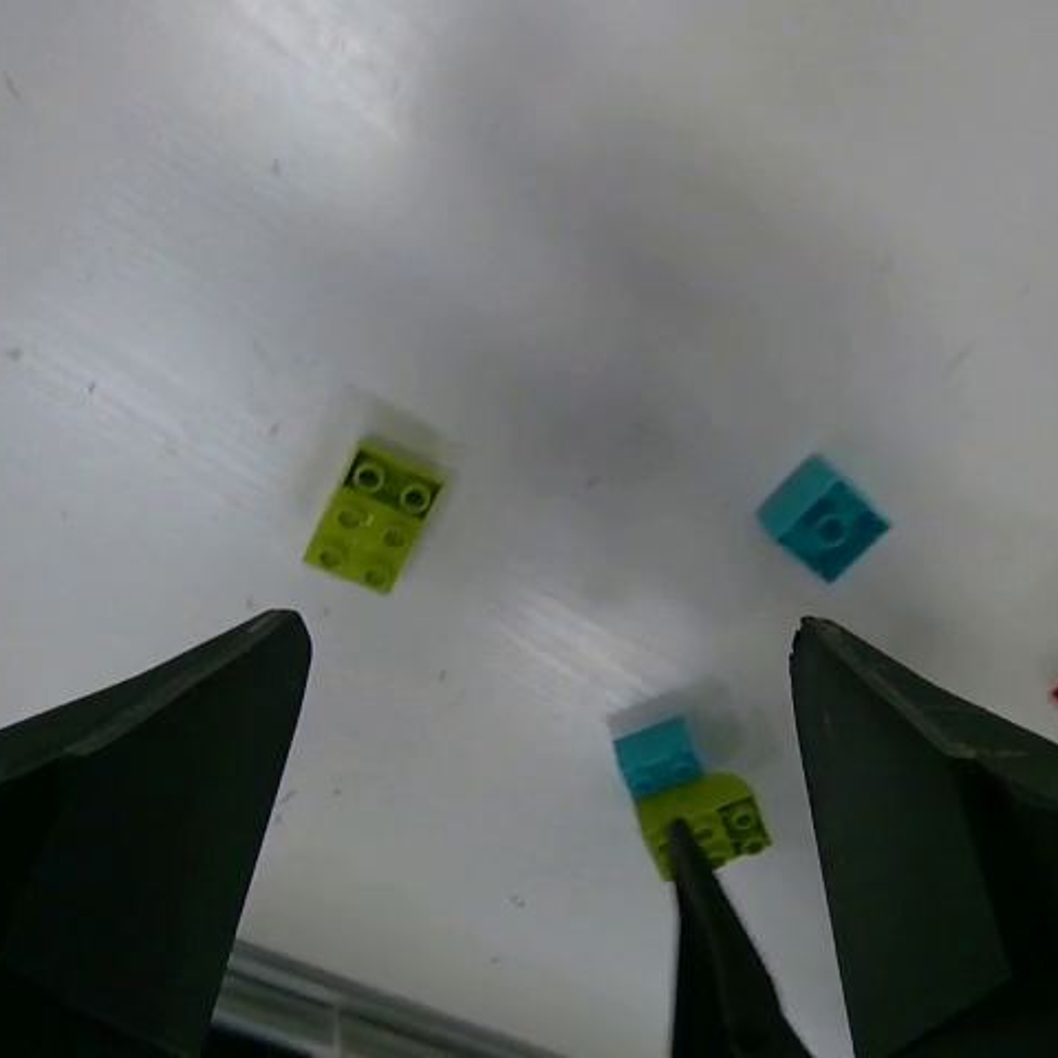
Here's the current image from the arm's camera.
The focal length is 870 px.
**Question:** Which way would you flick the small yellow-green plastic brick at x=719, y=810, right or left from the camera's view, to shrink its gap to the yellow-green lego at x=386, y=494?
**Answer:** left

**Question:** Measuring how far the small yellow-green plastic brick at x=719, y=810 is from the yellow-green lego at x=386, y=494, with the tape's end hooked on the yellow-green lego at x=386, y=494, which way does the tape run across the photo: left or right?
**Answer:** right

